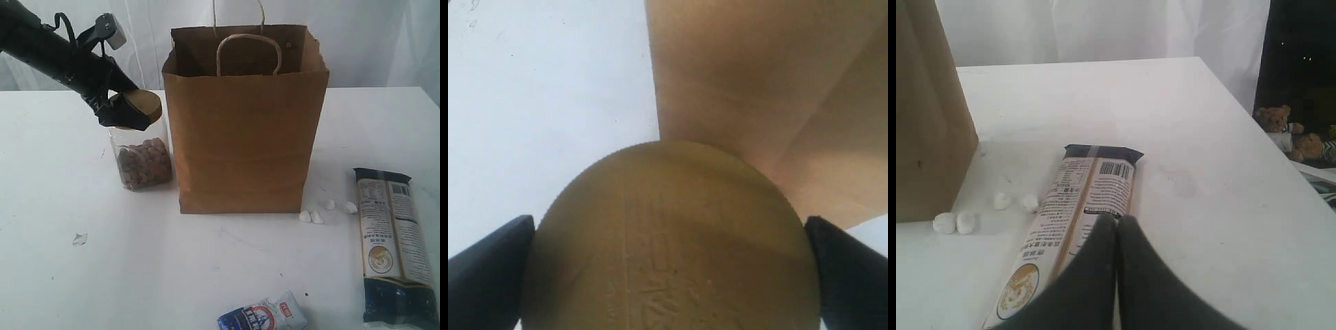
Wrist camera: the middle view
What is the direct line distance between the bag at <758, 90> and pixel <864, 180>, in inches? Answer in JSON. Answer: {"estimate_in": 3.4}
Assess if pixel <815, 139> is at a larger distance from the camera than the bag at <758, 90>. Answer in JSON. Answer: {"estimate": true}
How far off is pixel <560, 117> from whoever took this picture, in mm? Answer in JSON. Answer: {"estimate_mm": 314}
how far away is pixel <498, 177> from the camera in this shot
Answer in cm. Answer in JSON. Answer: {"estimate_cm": 29.4}
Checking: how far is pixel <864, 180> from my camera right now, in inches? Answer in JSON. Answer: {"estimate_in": 6.7}
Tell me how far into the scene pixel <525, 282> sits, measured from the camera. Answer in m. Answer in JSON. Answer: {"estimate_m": 0.105}
